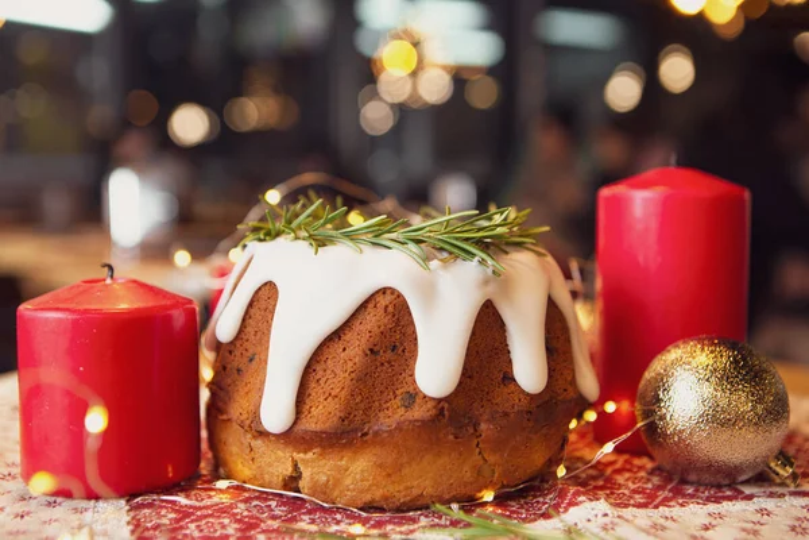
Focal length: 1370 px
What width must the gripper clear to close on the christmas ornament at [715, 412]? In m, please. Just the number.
0.065

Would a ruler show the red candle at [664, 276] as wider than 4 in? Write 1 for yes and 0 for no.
0

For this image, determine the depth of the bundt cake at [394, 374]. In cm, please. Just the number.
58.3

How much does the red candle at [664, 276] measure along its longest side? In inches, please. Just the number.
5.5

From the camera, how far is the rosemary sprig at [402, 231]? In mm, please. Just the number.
600

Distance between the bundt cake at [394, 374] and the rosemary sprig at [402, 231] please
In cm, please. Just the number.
6.4

